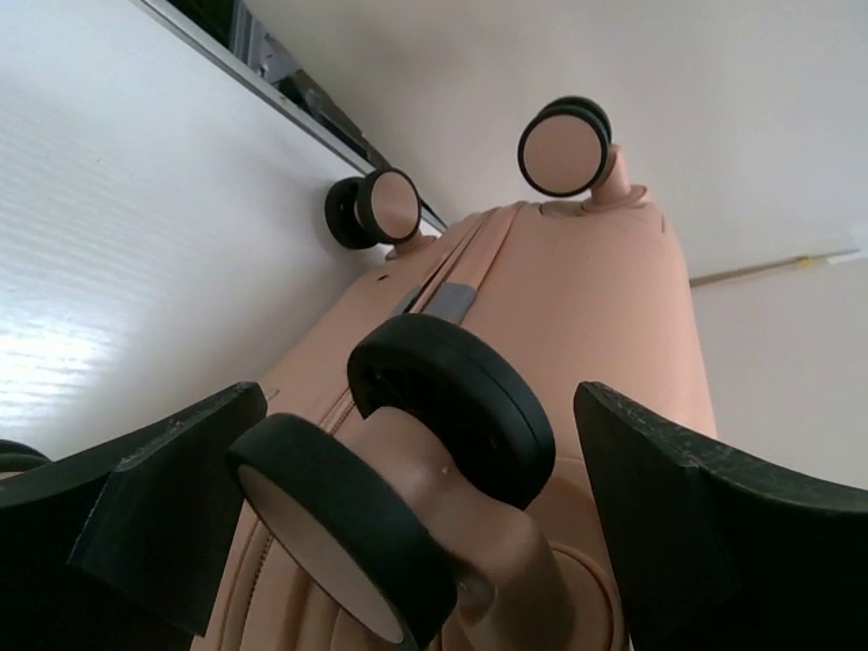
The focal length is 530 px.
how far sideways is the black caster wheel located at (x=402, y=353) from the tool tip
I need it in centimeters.
Answer:
Left 0.2cm
